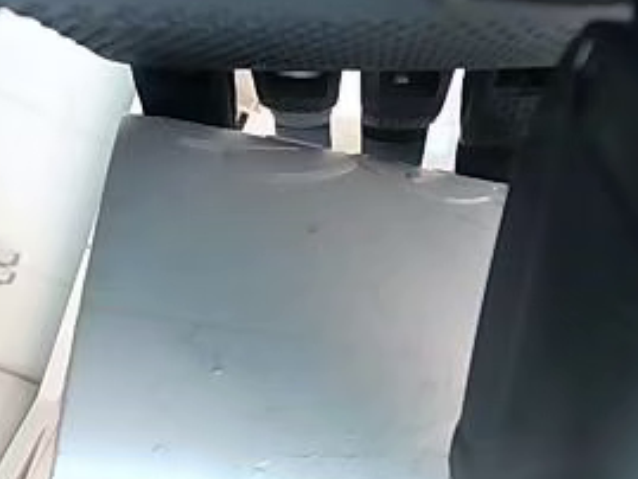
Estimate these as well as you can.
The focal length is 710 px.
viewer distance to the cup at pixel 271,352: 10 centimeters
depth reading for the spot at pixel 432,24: 7 centimeters
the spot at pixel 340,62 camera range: 9 centimeters
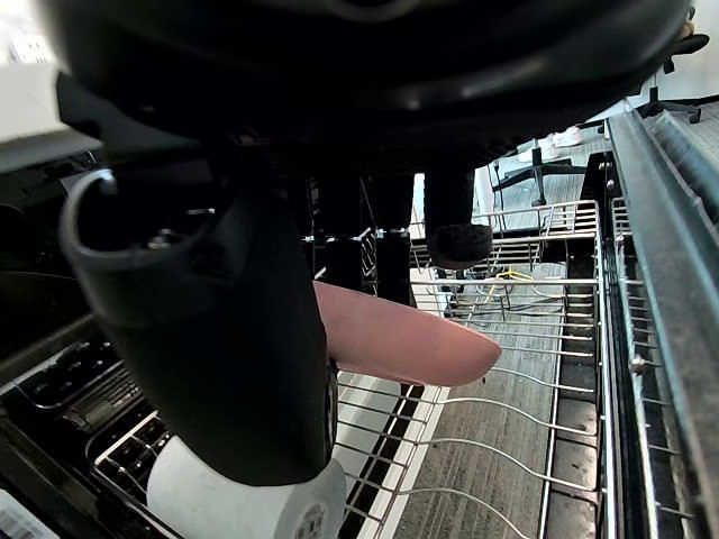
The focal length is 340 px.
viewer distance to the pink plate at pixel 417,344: 11 centimeters
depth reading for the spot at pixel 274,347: 6 centimeters
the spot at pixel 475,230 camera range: 12 centimeters
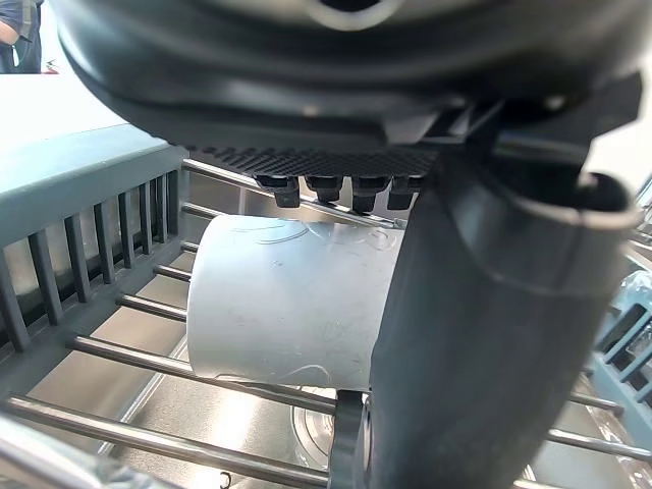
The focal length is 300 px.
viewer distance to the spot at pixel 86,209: 14 centimeters
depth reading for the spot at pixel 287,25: 4 centimeters
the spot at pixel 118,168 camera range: 15 centimeters
